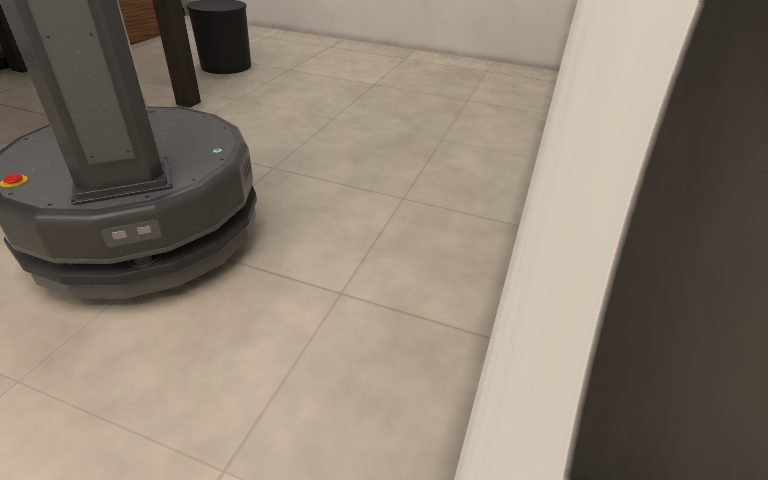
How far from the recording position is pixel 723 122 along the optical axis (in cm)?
23.7

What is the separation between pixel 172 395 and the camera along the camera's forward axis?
871 mm

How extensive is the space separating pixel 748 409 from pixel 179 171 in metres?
1.05

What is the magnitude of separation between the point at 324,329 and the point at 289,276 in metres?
0.19

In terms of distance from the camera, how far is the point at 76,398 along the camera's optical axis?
2.815ft

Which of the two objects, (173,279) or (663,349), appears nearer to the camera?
(663,349)

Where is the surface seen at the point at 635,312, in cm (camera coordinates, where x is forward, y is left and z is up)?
(30.3, -16.0, -4.6)

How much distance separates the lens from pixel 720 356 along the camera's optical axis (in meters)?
0.18

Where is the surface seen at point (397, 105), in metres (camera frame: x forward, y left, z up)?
(2.040, -0.058, 0.579)

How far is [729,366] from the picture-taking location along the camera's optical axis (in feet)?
0.56

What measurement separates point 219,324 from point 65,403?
11.63 inches

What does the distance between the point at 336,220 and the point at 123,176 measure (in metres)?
0.56

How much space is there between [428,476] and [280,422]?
271 mm

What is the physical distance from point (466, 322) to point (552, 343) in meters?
1.05

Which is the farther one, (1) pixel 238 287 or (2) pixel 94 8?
(1) pixel 238 287

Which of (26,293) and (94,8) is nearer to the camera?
(94,8)

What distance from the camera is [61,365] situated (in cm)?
91.3

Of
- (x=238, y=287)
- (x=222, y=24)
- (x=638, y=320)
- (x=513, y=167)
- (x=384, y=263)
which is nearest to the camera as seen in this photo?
(x=638, y=320)

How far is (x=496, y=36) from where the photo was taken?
2.54 meters

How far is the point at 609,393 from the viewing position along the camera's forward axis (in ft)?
1.03

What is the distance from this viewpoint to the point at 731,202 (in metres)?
0.20

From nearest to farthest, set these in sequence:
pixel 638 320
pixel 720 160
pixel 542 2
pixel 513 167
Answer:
pixel 720 160 < pixel 638 320 < pixel 513 167 < pixel 542 2

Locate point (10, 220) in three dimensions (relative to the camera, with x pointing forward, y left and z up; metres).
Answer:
(0.906, 0.713, 0.037)
